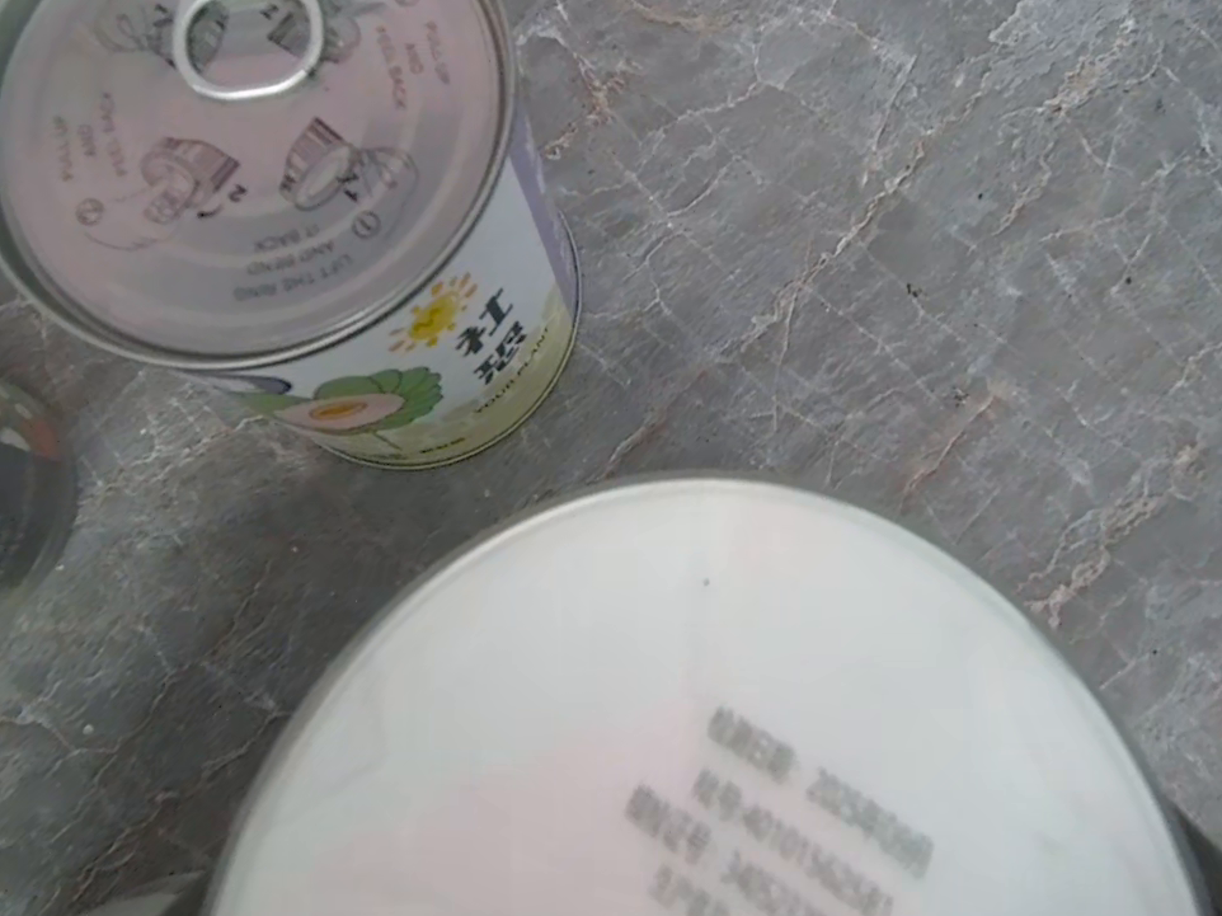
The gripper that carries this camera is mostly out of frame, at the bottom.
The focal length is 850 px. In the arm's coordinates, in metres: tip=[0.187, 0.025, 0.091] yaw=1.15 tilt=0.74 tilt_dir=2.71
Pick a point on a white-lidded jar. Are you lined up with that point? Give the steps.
White-lidded jar: pixel (663, 789)
Going straight down, the gripper lands at: (706, 877)
Error right in the image ≈ -0.004 m
Error up in the image ≈ 0.014 m
Image right, in the arm's axes = (cos(yaw), sin(yaw)) = (cos(1.15), sin(1.15)) = (0.408, 0.913)
Image up, in the arm's axes = (-sin(yaw), cos(yaw)) = (-0.913, 0.408)
Move = error right · image right + error up · image up = -0.004 · (0.408, 0.913) + 0.014 · (-0.913, 0.408) = (-0.014, 0.002) m
Goal = tip + move = (0.187, 0.025) + (-0.014, 0.002) = (0.173, 0.027) m
Distance to move = √((-0.014)² + 0.002²) = 0.014 m
Lined up (within 0.02 m)? 0.014 < 0.02, so yes
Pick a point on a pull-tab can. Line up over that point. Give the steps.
Pull-tab can: pixel (238, 117)
Going straight down, the gripper lands at: (706, 877)
Error right in the image ≈ -0.068 m
Error up in the image ≈ 0.091 m
Image right, in the arm's axes = (cos(yaw), sin(yaw)) = (cos(1.15), sin(1.15)) = (0.408, 0.913)
Image up, in the arm's axes = (-sin(yaw), cos(yaw)) = (-0.913, 0.408)
Move = error right · image right + error up · image up = -0.068 · (0.408, 0.913) + 0.091 · (-0.913, 0.408) = (-0.111, -0.025) m
Goal = tip + move = (0.187, 0.025) + (-0.111, -0.025) = (0.076, 0.000) m
Distance to move = √((-0.111)² + (-0.025)²) = 0.114 m
Lined up before moving (within 0.02 m)? 0.114 ≥ 0.02, so no
